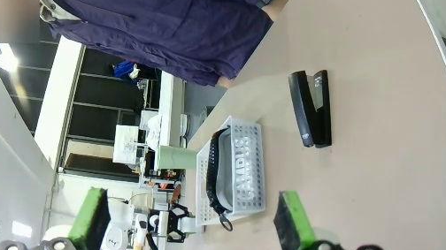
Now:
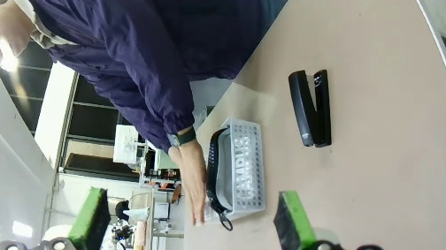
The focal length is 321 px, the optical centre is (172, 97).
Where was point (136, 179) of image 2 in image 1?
[136, 180]
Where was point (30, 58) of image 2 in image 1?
[30, 58]
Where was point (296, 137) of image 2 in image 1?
[297, 137]
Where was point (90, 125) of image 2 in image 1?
[90, 126]
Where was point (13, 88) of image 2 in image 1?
[13, 88]
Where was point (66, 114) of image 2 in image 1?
[66, 114]
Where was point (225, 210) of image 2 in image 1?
[225, 211]
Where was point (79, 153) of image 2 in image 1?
[78, 153]
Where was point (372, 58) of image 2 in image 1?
[372, 59]
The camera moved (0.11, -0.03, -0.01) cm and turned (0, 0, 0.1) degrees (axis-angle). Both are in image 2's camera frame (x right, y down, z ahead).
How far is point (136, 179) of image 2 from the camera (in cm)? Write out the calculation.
In image 1: (136, 180)
Lens distortion: small
Corrected for the turn = (136, 180) rotated by (0, 0, -0.1) degrees = (136, 180)
Disparity in y = 180 - 179 = 1 px, too small to triangulate
Depth by eye ~ 481.9 cm
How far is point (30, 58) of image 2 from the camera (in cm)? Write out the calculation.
In image 1: (30, 58)
Lens distortion: too large to triangulate
Depth by eye ~ 505.6 cm
